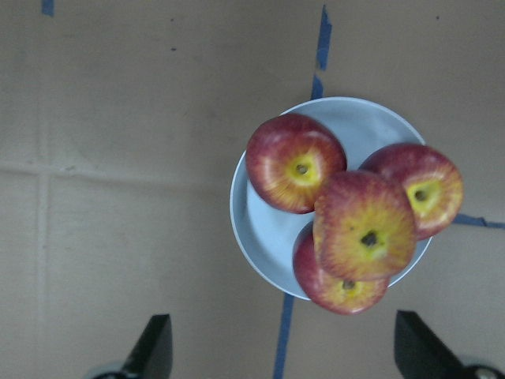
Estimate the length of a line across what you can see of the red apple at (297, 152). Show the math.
Actual size ≈ 6.9 cm
Edges: (262, 198), (320, 124)
Apparent size = √((320 − 262)² + (198 − 124)²) = 94 px
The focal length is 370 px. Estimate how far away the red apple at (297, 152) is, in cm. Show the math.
Distance = focal length × actual size ÷ apparent size = 370 × 6.9 ÷ 94 = 27.2 cm
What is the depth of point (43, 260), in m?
0.347
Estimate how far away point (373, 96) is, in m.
0.324
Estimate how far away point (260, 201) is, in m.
0.334
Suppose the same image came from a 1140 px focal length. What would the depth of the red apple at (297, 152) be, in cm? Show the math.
Distance = focal length × actual size ÷ apparent size = 1140 × 6.9 ÷ 94 = 83.7 cm
